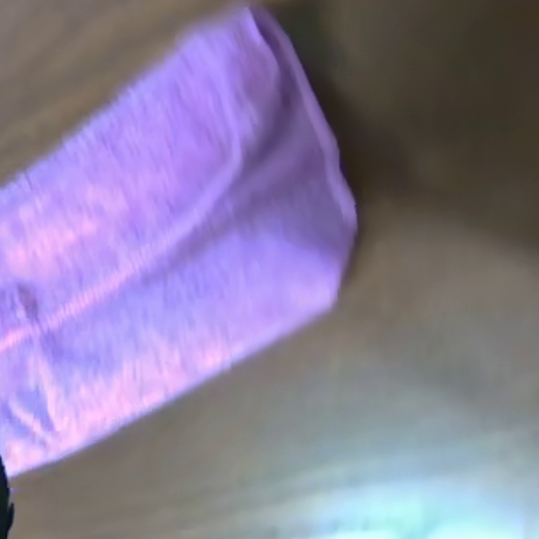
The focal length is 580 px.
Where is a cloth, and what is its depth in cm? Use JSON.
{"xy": [78, 315], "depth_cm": 22.3}
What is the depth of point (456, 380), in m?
0.182
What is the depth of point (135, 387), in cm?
21.6
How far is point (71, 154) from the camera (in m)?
0.210
